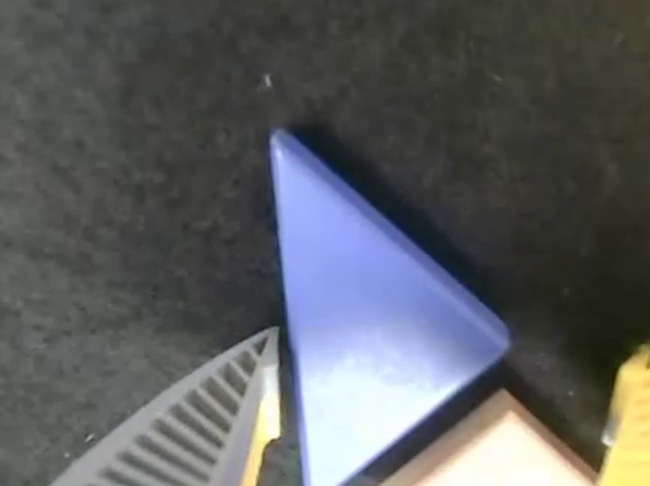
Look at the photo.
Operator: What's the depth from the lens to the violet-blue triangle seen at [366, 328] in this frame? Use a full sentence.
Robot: The distance from the camera to the violet-blue triangle seen at [366, 328] is 10.3 cm.
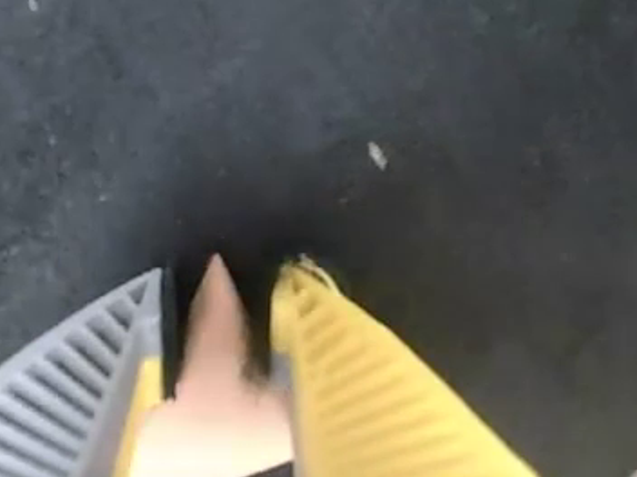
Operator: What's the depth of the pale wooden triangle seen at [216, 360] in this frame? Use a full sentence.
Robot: The distance from the camera to the pale wooden triangle seen at [216, 360] is 11.5 cm.
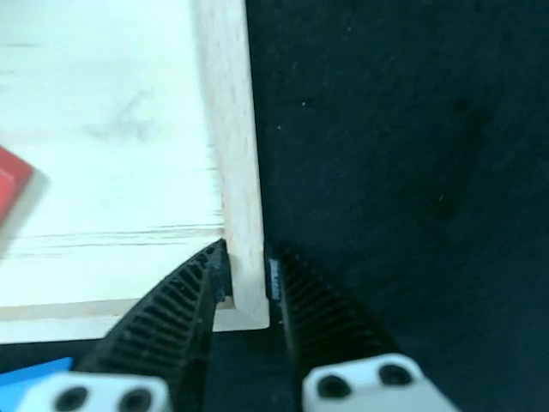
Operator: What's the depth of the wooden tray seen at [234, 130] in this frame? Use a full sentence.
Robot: The distance from the camera to the wooden tray seen at [234, 130] is 10.3 cm.
